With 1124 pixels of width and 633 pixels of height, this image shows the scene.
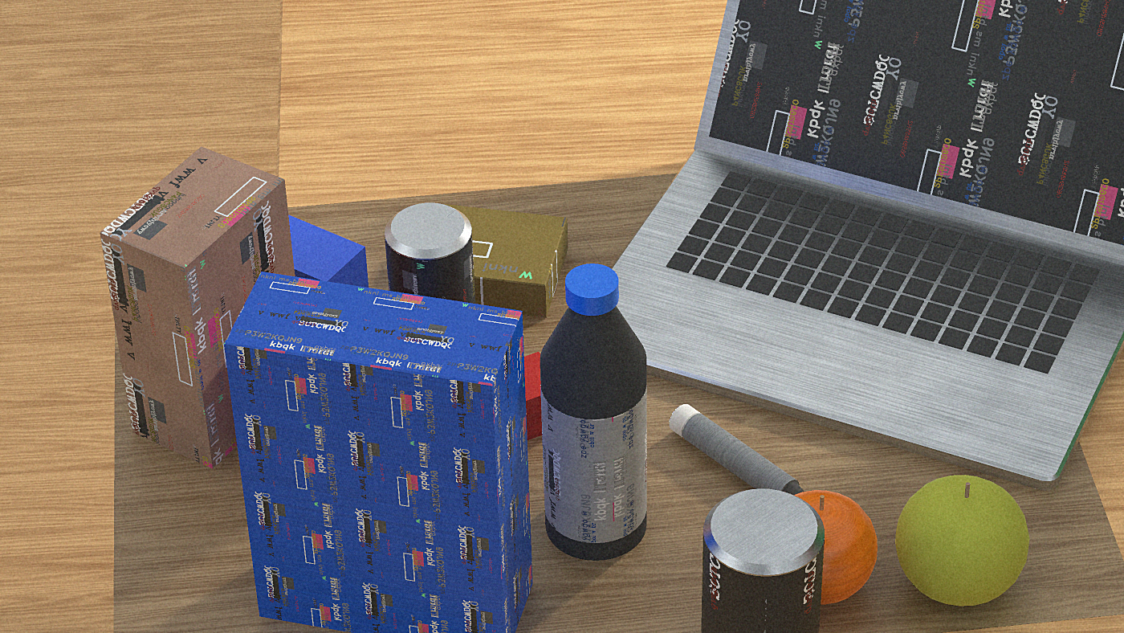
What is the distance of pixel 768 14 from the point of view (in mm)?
1938

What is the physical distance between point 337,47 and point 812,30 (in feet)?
1.224

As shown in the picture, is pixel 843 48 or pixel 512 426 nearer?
pixel 512 426

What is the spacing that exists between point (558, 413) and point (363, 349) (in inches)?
6.11

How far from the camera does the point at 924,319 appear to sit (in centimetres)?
182.4

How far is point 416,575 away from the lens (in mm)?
1595

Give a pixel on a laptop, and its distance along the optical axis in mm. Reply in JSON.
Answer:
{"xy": [900, 226], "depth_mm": 1895}

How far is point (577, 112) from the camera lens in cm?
202.0

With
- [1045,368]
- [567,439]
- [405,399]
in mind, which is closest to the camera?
[405,399]

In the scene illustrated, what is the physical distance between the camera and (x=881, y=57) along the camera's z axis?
1911 mm

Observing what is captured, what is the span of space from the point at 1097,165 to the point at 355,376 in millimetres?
603

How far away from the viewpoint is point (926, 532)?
1612mm

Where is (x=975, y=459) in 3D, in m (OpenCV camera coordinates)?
(0.253, 0.088, 1.726)

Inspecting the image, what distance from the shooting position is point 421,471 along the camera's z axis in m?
1.539

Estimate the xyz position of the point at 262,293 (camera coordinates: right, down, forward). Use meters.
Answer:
(-0.164, -0.013, 1.543)

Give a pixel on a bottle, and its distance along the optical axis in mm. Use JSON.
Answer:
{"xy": [594, 422], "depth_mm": 1609}

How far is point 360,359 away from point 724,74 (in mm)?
539

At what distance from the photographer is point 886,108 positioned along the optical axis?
1.913 m

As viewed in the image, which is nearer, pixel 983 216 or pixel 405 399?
pixel 405 399
